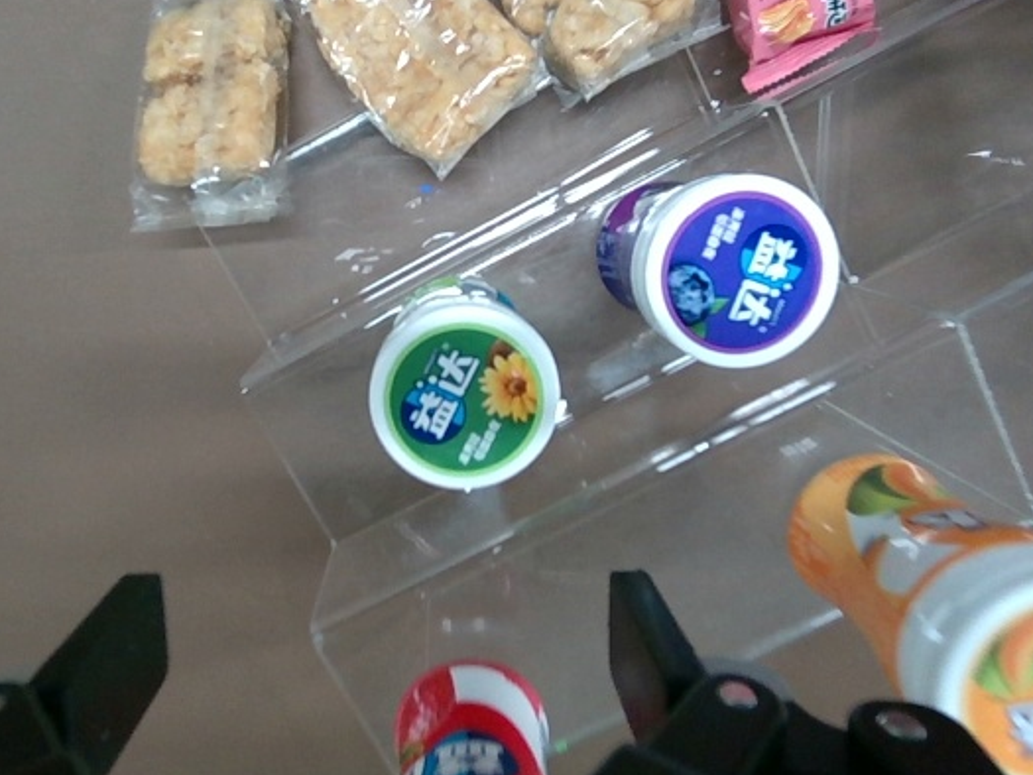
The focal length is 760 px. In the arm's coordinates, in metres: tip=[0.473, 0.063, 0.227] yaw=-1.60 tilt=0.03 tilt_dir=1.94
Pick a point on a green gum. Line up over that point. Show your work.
Green gum: at (465, 396)
Going straight down, the gripper lands at: (416, 471)
Gap right in the picture ~ 0.014 m
Gap up in the picture ~ 0.022 m
Picture right, in the arm's axes = (cos(yaw), sin(yaw)) = (cos(-1.60), sin(-1.60)) = (-0.029, -1.000)
Picture up, in the arm's axes = (-sin(yaw), cos(yaw)) = (1.000, -0.029)
Move = gap right * picture right + gap up * picture up = 0.014 * (-0.029, -1.000) + 0.022 * (1.000, -0.029) = (0.022, -0.015) m
New position = tip + move = (0.473, 0.063) + (0.022, -0.015) = (0.495, 0.048) m
Length of the move = sqrt(0.022**2 + (-0.015)**2) = 0.027 m
Already lined up (within 0.02 m)? 0.027 >= 0.02, so no
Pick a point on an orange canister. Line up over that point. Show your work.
Orange canister: at (963, 606)
Going straight down, the gripper lands at: (416, 471)
Gap right in the picture ~ 0.124 m
Gap up in the picture ~ -0.013 m
Picture right, in the arm's axes = (cos(yaw), sin(yaw)) = (cos(-1.60), sin(-1.60)) = (-0.029, -1.000)
Picture up, in the arm's axes = (-sin(yaw), cos(yaw)) = (1.000, -0.029)
Move = gap right * picture right + gap up * picture up = 0.124 * (-0.029, -1.000) + (-0.013) * (1.000, -0.029) = (-0.017, -0.124) m
New position = tip + move = (0.473, 0.063) + (-0.017, -0.124) = (0.456, -0.061) m
Length of the move = sqrt((-0.017)**2 + (-0.124)**2) = 0.125 m
Already lined up (within 0.02 m)? 0.125 >= 0.02, so no
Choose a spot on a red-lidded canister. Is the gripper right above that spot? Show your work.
Red-lidded canister: at (473, 732)
Going straight down, the gripper lands at: (416, 471)
Gap right in the picture ~ 0.016 m
Gap up in the picture ~ -0.076 m
Picture right, in the arm's axes = (cos(yaw), sin(yaw)) = (cos(-1.60), sin(-1.60)) = (-0.029, -1.000)
Picture up, in the arm's axes = (-sin(yaw), cos(yaw)) = (1.000, -0.029)
Move = gap right * picture right + gap up * picture up = 0.016 * (-0.029, -1.000) + (-0.076) * (1.000, -0.029) = (-0.076, -0.014) m
New position = tip + move = (0.473, 0.063) + (-0.076, -0.014) = (0.397, 0.049) m
Length of the move = sqrt((-0.076)**2 + (-0.014)**2) = 0.077 m
Lined up (within 0.02 m)? 0.077 >= 0.02, so no
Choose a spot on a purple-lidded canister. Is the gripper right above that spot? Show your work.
Purple-lidded canister: at (732, 266)
Going straight down, the gripper lands at: (416, 471)
Gap right in the picture ~ 0.089 m
Gap up in the picture ~ 0.058 m
Picture right, in the arm's axes = (cos(yaw), sin(yaw)) = (cos(-1.60), sin(-1.60)) = (-0.029, -1.000)
Picture up, in the arm's axes = (-sin(yaw), cos(yaw)) = (1.000, -0.029)
Move = gap right * picture right + gap up * picture up = 0.089 * (-0.029, -1.000) + 0.058 * (1.000, -0.029) = (0.055, -0.091) m
New position = tip + move = (0.473, 0.063) + (0.055, -0.091) = (0.528, -0.028) m
Length of the move = sqrt(0.055**2 + (-0.091)**2) = 0.106 m
Lined up (within 0.02 m)? 0.106 >= 0.02, so no
